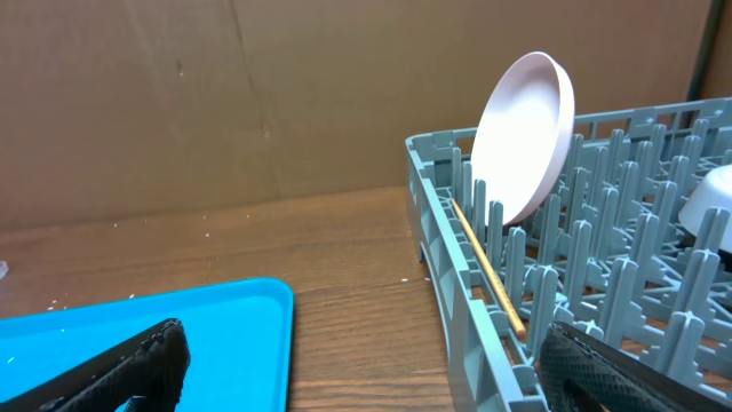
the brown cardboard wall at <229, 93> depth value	22.2 in
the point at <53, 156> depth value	23.8 in
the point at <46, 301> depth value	17.8 in
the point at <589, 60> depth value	21.9 in
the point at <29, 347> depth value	14.8 in
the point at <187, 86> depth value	21.9 in
